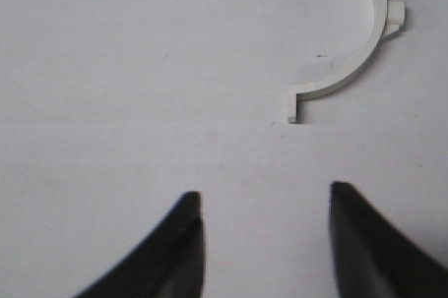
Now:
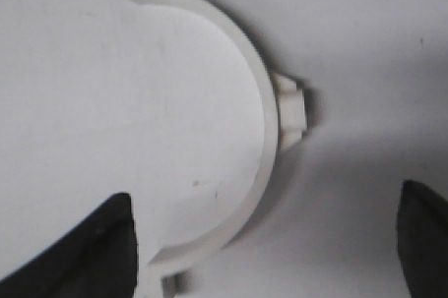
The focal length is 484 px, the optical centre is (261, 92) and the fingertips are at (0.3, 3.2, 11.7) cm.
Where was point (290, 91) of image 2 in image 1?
out of view
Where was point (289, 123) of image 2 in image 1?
[393, 17]
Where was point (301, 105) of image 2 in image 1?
[403, 8]
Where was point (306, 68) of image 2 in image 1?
out of view
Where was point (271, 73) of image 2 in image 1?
out of view
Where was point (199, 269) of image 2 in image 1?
[313, 109]
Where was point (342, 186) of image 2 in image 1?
[420, 70]
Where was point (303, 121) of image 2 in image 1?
[402, 18]
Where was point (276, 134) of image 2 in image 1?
[383, 23]
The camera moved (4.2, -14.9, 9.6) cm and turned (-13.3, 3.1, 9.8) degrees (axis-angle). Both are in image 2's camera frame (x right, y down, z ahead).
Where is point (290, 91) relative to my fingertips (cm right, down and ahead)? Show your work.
In image 1: out of view, so can't triangulate
Depth by eye: about 21.1 cm
Right of the camera = (x - centre x) * depth / focal length = (290 - 261) * 21.1 / 484 = 1.3 cm
Down from the camera = (y - centre y) * depth / focal length = (91 - 92) * 21.1 / 484 = 0.0 cm
Offset = (right, down, depth) - fingertips = (1.3, 0.0, 21.1) - (0.3, 3.2, 11.7) = (1.0, -3.2, 9.4) cm
Between the fingers? no
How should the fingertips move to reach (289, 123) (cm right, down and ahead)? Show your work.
In image 1: (393, 17)
Lens distortion: small
Without the rotation = (393, 17) rotated by (13.3, -3.1, -9.8) degrees = (348, -123)
Disparity in y = -123 - 123 = -246 px
Pixels from centre = -123 - 92 = -215 px
Depth = (focal length * move down - pixels from centre * move ahead) / disparity = (484 * (-14.9) - (-215) * 9.6) / (-246) = (-7211.6 - (-2064)) / (-246) = -5147.6 / (-246) = 20.9 cm
Right of the camera = (x - centre x) * depth / focal length = (289 - 261) * 20.9 / 484 = 1.2 cm
Down from the camera = (y - centre y) * depth / focal length = (123 - 92) * 20.9 / 484 = 1.3 cm
Offset = (right, down, depth) - fingertips = (1.2, 1.3, 20.9) - (0.3, 3.2, 11.7) = (0.9, -1.9, 9.2) cm
Between the fingers? no
